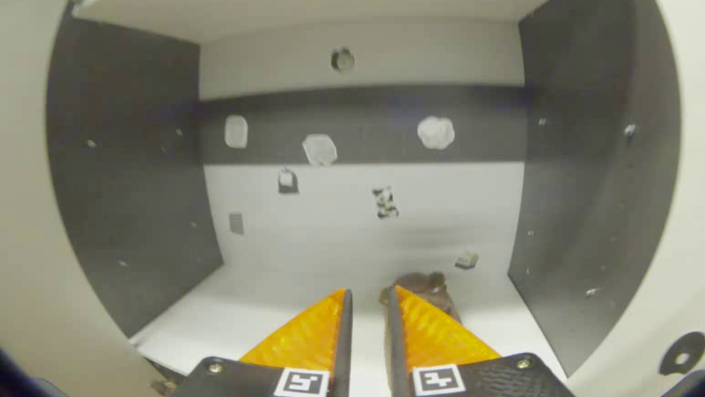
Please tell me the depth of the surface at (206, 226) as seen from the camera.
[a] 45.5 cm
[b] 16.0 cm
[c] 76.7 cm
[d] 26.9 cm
[a]
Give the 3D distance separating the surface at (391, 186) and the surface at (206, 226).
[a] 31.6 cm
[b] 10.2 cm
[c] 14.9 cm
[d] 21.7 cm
[a]
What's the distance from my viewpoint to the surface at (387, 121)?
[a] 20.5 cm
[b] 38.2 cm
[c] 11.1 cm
[b]
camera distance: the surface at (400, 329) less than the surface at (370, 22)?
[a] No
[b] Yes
[b]
